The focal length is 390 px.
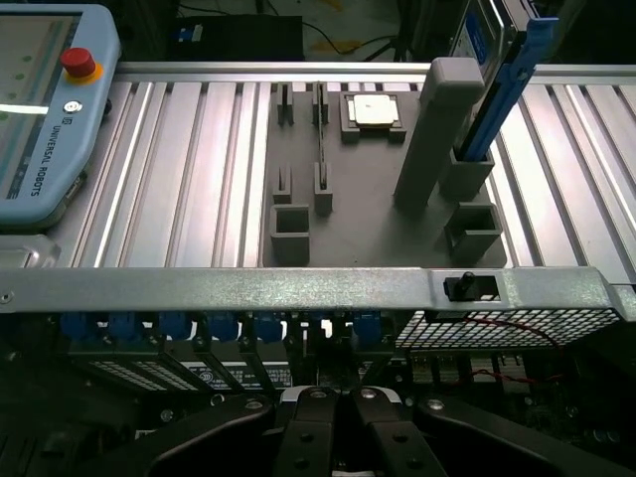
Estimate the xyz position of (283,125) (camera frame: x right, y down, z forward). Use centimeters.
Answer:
(-3.5, -12.2, 40.7)

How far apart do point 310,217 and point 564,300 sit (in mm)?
238

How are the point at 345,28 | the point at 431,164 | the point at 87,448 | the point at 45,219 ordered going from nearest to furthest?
the point at 87,448
the point at 431,164
the point at 45,219
the point at 345,28

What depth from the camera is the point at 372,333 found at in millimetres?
165

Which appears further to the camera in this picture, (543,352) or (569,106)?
(569,106)

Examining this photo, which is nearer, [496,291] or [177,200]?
[496,291]

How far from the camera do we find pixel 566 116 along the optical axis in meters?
0.430

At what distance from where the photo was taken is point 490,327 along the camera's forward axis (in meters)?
0.209

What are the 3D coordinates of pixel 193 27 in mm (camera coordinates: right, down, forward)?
(-403, -701, 1260)

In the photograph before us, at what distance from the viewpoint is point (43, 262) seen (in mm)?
179

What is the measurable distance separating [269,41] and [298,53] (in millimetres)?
108

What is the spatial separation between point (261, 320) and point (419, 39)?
4.790ft

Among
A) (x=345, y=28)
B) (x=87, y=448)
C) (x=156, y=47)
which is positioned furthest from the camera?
(x=345, y=28)

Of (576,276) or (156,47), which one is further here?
(156,47)

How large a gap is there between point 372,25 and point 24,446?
190.3 cm

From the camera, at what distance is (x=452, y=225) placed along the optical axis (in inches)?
12.93

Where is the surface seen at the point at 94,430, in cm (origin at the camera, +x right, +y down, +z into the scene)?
(-11.7, 9.9, 20.3)

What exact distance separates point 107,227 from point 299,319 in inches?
10.21

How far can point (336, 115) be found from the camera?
41.3 cm

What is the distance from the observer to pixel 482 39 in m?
0.288

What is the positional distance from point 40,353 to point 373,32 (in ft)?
6.016

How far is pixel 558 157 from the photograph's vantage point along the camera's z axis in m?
0.400

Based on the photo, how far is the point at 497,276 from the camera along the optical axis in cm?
14.4
